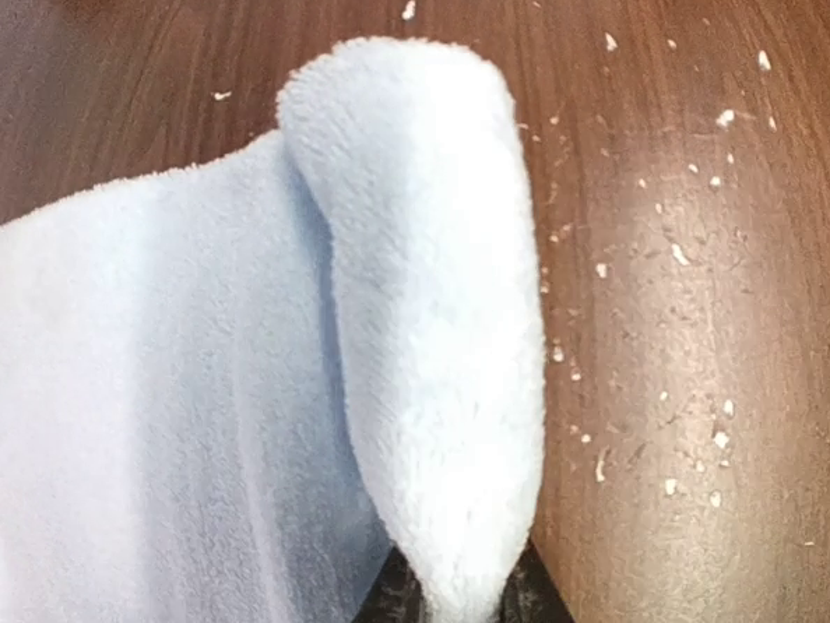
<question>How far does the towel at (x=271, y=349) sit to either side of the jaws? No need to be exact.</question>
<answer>Left: 4 centimetres</answer>
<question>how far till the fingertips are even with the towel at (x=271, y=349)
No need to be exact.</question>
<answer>2 centimetres</answer>
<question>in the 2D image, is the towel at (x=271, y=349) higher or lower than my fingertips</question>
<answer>Higher</answer>
